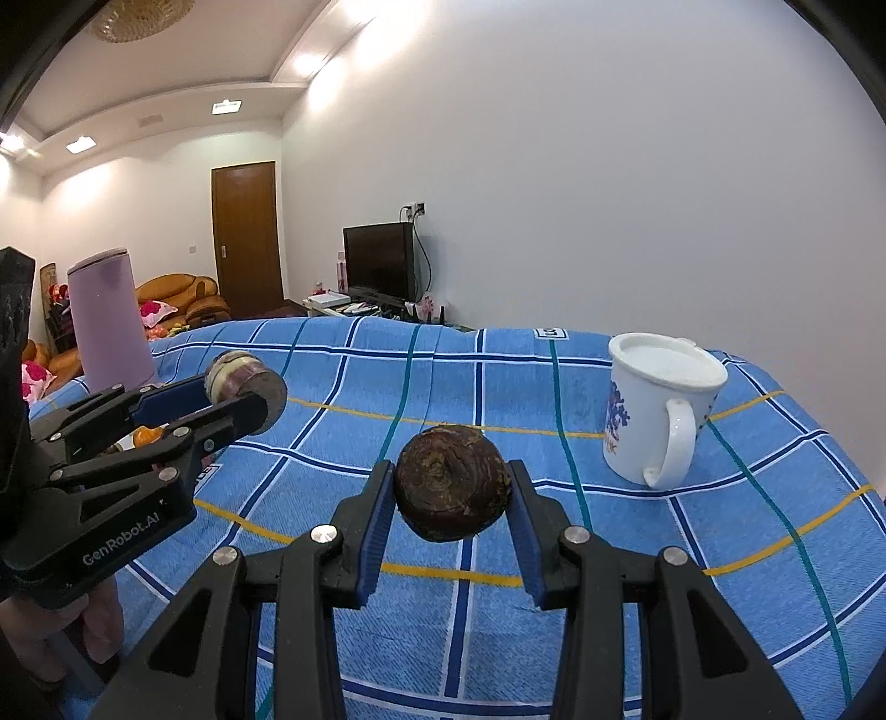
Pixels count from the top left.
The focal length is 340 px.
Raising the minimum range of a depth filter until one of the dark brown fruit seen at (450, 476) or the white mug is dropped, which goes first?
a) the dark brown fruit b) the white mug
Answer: a) the dark brown fruit
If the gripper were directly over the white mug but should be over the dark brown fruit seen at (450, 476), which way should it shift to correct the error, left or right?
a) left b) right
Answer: a) left
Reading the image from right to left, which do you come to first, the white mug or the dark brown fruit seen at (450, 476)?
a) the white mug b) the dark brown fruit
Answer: a) the white mug
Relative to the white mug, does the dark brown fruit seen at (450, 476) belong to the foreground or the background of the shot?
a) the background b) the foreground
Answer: b) the foreground
